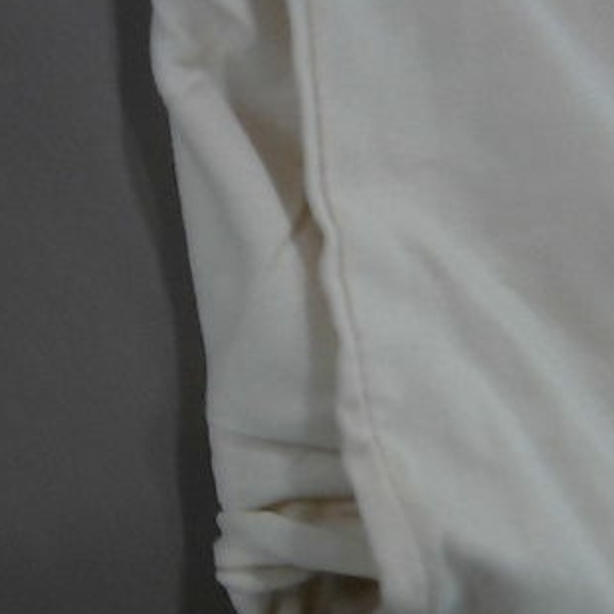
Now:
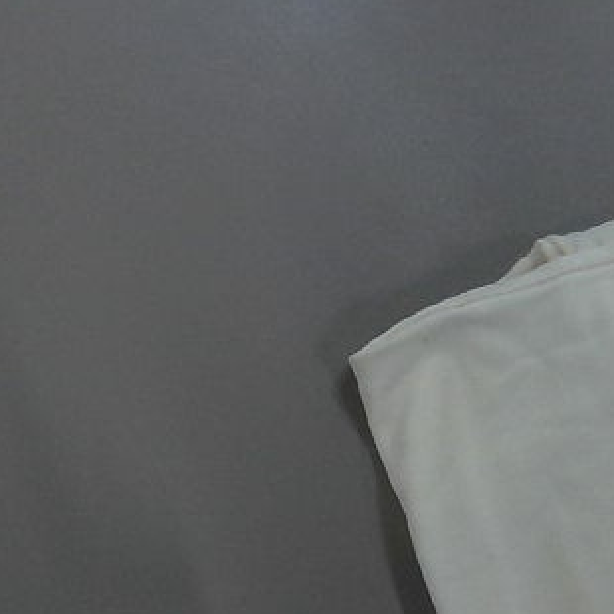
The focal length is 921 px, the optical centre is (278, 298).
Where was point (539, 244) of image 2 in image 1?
out of view
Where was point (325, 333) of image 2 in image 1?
out of view
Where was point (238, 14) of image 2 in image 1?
out of view
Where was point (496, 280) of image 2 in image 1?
out of view
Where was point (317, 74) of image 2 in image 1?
out of view
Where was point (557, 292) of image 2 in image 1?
out of view
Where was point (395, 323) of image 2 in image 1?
out of view
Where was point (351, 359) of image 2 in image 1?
out of view
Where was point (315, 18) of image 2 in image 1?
out of view
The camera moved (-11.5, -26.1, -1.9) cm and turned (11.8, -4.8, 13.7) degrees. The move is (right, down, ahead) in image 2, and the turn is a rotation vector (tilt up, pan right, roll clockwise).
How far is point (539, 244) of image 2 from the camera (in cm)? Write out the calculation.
Same point in image 1: out of view, so can't triangulate
Depth by eye ≈ 26.7 cm
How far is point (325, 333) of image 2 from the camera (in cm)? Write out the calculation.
Same point in image 1: out of view, so can't triangulate
Depth by eye ≈ 25.9 cm
